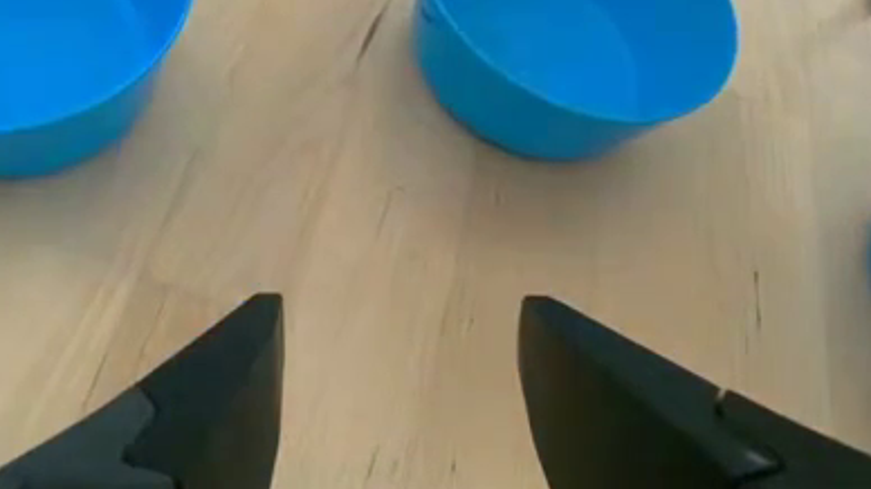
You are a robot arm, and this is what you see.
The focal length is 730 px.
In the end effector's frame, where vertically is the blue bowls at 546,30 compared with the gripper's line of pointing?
up: 2.4 centimeters
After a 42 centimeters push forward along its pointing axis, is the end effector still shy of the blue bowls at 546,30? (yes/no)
no
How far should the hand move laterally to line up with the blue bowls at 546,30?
right: 8.1 centimeters
